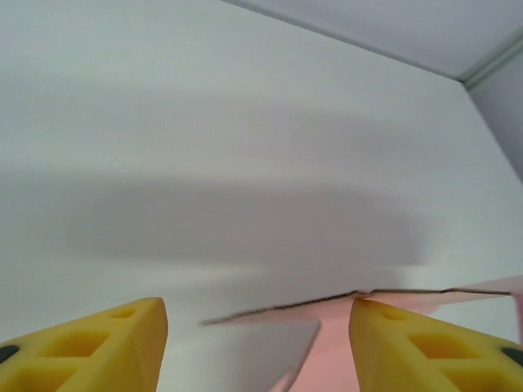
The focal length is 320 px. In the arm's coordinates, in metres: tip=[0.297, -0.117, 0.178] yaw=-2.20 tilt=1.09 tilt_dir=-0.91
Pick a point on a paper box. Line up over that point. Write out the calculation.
Paper box: pixel (335, 359)
Where the gripper would land: (149, 360)
Error right in the image ≈ 0.159 m
Error up in the image ≈ 0.008 m
Image right, in the arm's axes = (cos(yaw), sin(yaw)) = (cos(-2.20), sin(-2.20)) = (-0.589, -0.808)
Image up, in the arm's axes = (-sin(yaw), cos(yaw)) = (0.808, -0.589)
Move = error right × image right + error up × image up = 0.159 × (-0.589, -0.808) + 0.008 × (0.808, -0.589) = (-0.087, -0.133) m
New position = tip + move = (0.297, -0.117) + (-0.087, -0.133) = (0.210, -0.250) m
Distance to move = √((-0.087)² + (-0.133)²) = 0.159 m
Already lined up (within 0.02 m)? 0.159 ≥ 0.02, so no
